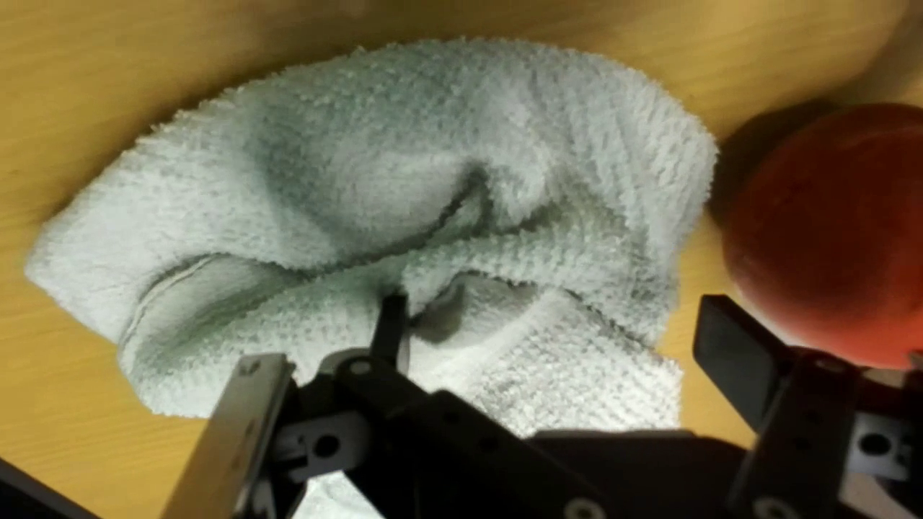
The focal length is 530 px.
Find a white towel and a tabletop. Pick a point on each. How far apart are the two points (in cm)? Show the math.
White towel: at (432, 123), depth ≈ 13.6 cm
Tabletop: at (72, 123), depth ≈ 14.6 cm
Difference in the image plane ≈ 10.0 cm
Depth difference = 14.6 - 13.6 = 1.0 cm
Straight-line distance = √(difference in the image plane² + depth difference²) = √(10.0² + 1.0²) = 10.0 cm
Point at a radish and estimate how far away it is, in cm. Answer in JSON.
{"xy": [828, 234], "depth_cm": 12.9}
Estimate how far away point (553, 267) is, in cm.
15.2
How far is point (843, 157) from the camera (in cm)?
13.2
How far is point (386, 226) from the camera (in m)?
0.157
